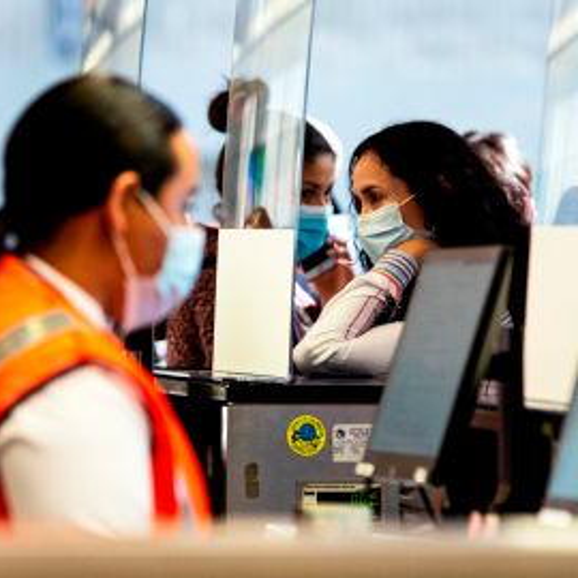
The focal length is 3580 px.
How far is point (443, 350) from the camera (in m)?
4.656
